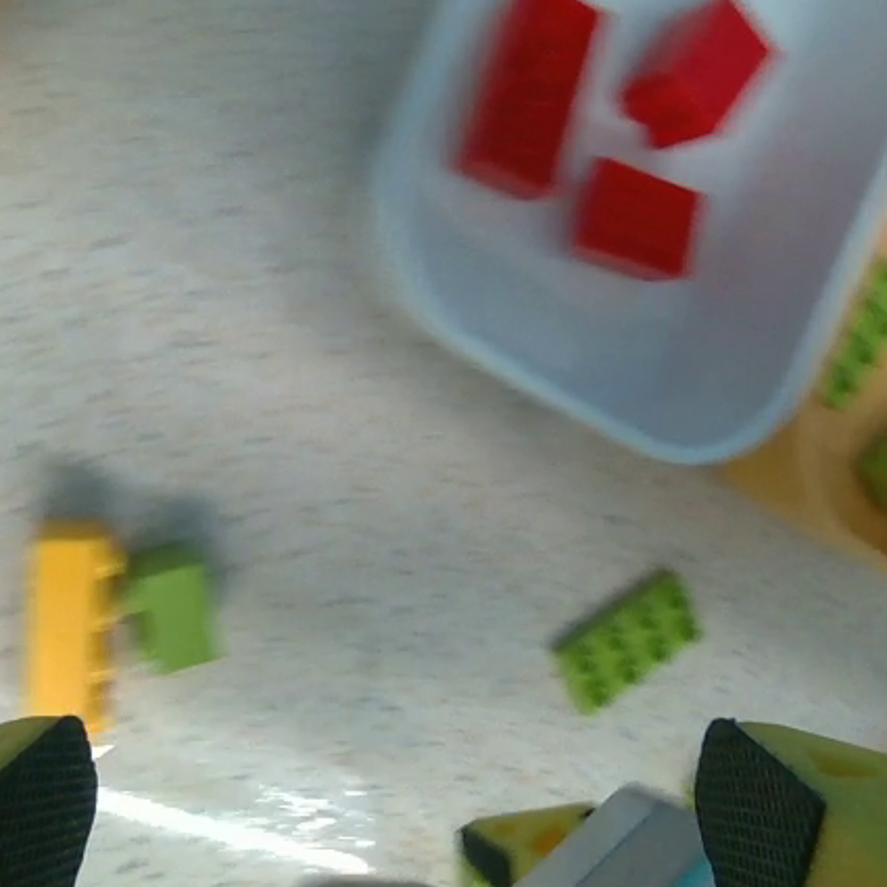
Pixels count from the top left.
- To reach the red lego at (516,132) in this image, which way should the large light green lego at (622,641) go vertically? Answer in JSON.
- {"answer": "up"}
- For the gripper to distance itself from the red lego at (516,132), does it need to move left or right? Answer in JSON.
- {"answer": "left"}
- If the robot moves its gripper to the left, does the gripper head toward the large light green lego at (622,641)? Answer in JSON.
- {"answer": false}
